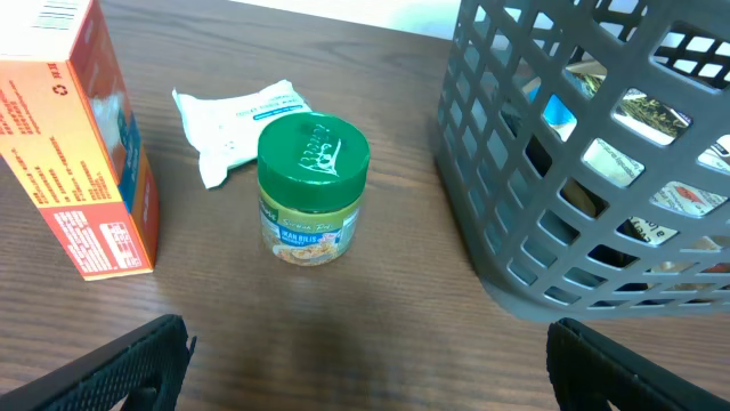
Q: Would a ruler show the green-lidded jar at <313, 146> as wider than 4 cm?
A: yes
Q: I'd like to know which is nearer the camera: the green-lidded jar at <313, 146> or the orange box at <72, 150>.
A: orange box
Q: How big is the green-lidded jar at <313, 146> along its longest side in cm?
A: 9.9
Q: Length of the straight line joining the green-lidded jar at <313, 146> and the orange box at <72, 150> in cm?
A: 11.2
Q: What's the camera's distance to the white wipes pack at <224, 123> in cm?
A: 28.8
